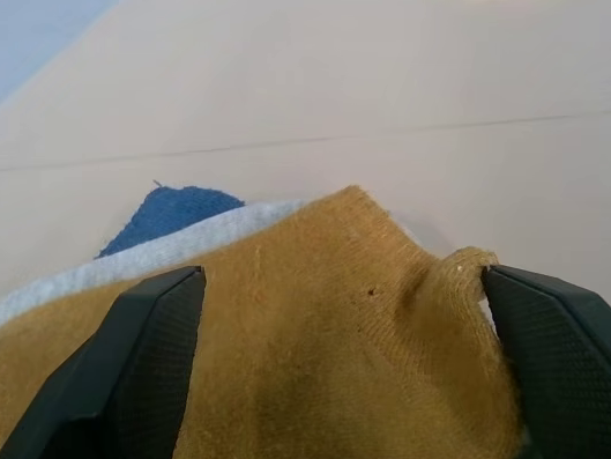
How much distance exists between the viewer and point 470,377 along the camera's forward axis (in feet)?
0.305

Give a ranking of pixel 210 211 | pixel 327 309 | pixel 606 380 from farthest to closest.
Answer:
1. pixel 210 211
2. pixel 327 309
3. pixel 606 380

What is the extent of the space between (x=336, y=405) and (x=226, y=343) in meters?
0.033

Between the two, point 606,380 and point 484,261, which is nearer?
point 606,380

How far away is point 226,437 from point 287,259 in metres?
0.050

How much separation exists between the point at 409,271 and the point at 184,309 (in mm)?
58

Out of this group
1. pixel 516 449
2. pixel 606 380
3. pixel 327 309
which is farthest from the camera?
pixel 327 309

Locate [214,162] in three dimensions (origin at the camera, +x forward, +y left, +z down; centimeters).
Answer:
(26.0, 5.2, -3.8)

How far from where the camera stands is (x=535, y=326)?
0.080m

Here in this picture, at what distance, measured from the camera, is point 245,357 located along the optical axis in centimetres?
11.1

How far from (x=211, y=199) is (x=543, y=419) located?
13.5cm

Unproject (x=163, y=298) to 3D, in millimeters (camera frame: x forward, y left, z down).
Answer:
(78, 25, 12)

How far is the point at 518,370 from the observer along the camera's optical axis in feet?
0.275

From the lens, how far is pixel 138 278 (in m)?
0.134

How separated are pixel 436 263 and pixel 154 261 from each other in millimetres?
83

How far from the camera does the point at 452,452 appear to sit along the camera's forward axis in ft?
0.292

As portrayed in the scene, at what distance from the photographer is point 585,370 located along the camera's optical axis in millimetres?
67

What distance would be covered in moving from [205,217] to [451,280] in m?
0.101

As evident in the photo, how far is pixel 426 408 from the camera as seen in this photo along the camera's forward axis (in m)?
0.095

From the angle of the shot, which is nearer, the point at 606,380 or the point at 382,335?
the point at 606,380

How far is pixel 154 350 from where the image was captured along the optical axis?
0.233 feet

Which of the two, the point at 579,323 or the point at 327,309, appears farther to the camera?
the point at 327,309

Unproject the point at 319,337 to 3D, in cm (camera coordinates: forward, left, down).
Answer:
(11.1, -0.3, 2.6)
